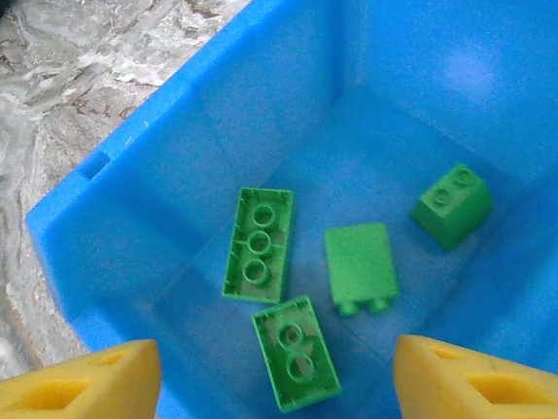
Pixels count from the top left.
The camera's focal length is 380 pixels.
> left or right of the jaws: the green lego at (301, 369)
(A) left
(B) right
B
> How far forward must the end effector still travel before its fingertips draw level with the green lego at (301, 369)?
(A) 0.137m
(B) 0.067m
B
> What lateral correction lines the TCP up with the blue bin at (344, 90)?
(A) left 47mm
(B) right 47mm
B
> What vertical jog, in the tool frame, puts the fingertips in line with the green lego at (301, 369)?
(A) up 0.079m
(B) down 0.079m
B
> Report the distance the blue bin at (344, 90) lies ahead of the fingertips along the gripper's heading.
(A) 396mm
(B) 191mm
B
